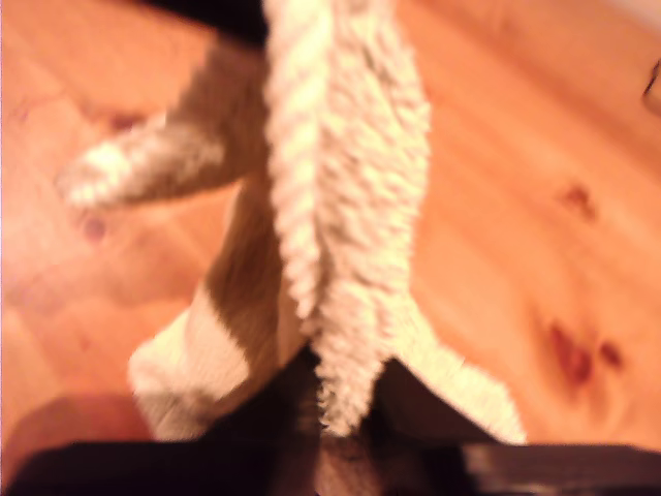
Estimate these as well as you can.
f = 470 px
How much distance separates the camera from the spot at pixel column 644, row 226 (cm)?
Roughly 35.5 centimetres.
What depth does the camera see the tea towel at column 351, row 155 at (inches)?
About 3.5 inches.
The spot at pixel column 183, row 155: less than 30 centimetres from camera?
yes
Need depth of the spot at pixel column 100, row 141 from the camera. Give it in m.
0.304 metres or so.
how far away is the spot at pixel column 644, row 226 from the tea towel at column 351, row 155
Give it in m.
About 0.352 metres.
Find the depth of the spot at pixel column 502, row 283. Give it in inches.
It's about 12.0 inches away.
